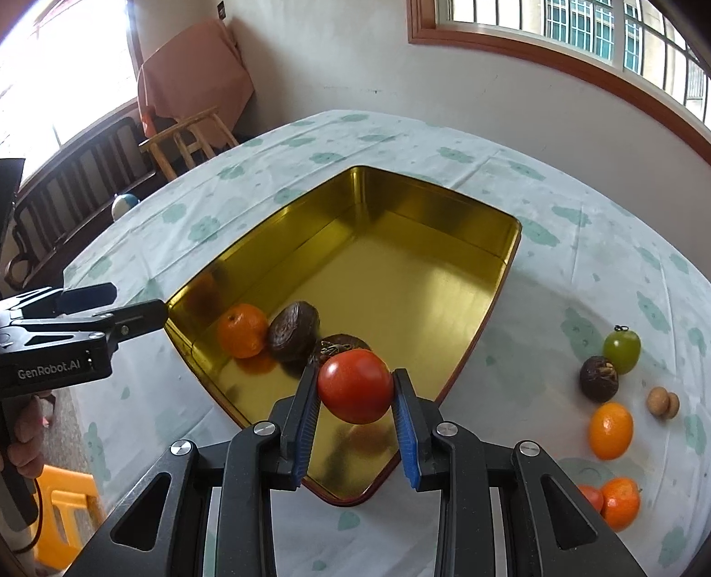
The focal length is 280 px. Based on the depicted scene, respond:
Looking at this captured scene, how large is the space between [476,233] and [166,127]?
232.7 cm

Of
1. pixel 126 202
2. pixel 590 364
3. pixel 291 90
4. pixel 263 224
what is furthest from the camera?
pixel 291 90

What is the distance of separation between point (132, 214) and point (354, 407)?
515 millimetres

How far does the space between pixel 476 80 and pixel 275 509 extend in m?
1.109

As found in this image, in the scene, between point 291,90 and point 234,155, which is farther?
point 291,90

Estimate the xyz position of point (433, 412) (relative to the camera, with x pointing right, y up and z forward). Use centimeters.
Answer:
(2.6, -4.1, 8.4)

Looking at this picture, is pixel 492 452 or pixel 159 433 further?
pixel 159 433

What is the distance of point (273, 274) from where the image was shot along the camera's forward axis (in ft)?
0.764

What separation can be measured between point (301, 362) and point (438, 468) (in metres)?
0.130

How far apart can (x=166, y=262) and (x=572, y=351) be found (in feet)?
1.314

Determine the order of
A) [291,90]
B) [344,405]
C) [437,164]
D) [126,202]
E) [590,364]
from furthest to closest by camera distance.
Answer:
[291,90]
[126,202]
[437,164]
[590,364]
[344,405]

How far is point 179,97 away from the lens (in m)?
1.311

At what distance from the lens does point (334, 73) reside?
3.587 ft

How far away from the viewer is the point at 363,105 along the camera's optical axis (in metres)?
1.113

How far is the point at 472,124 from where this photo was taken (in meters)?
0.813

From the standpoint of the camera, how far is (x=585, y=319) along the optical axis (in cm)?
18.2

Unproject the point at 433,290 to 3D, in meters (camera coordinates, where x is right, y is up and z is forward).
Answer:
(0.060, -0.001, 0.212)

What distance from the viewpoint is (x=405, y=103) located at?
0.958 m

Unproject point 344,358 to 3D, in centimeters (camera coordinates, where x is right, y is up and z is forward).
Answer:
(-0.4, -2.7, 10.4)

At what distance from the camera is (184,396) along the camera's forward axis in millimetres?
163

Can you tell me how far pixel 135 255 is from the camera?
0.932 feet

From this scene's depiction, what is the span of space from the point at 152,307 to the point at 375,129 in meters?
0.500

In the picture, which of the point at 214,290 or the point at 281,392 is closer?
the point at 281,392
